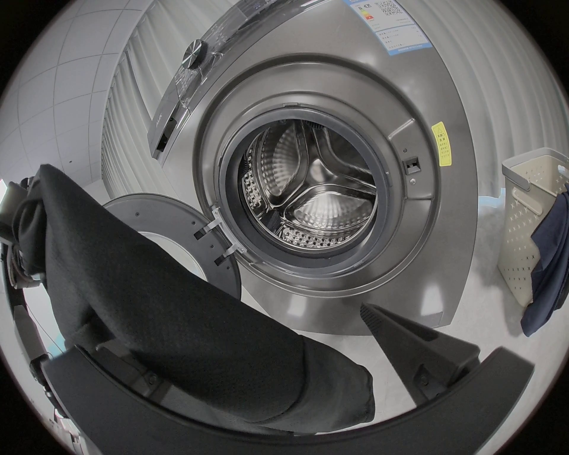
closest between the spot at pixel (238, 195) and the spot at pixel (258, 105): the spot at pixel (258, 105)
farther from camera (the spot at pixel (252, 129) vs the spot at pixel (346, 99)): the spot at pixel (252, 129)
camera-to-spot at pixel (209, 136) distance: 252 millimetres
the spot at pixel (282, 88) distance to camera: 170 millimetres
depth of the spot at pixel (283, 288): 396 millimetres
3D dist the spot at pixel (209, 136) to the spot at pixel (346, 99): 245 millimetres
